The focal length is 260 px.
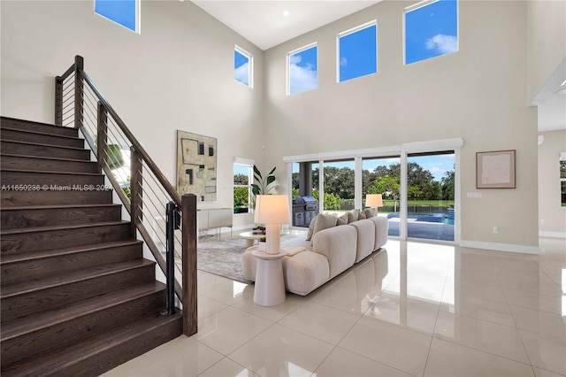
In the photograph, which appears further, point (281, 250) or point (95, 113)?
point (95, 113)

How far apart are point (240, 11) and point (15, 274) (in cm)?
724

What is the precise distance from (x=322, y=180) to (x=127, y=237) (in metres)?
5.77

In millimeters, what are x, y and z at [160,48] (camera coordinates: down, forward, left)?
(-3176, 5953, 2775)

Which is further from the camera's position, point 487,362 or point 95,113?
point 95,113

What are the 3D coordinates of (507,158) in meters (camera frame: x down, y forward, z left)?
(-0.59, 5.20, -4.43)

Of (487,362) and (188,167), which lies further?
(188,167)

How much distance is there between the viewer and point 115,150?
17.0 ft

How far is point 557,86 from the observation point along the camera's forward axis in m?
4.07

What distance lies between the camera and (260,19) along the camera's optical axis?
7.20 meters

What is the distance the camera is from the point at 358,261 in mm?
4184

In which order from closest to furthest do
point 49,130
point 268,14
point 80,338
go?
point 80,338 < point 49,130 < point 268,14

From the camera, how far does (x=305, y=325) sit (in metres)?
2.34

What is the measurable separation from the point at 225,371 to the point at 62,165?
293cm

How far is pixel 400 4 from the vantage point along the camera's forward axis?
633cm

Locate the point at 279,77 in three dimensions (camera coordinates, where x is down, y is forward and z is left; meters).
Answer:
(-3.61, 8.54, 0.13)

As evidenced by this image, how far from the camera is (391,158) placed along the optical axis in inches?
258

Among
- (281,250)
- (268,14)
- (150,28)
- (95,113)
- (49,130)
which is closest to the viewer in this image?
(281,250)

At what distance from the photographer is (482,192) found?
5.48 m

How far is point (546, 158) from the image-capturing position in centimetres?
712

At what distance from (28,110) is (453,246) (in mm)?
8161

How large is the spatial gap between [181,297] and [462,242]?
5.82 m

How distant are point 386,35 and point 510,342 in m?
6.77
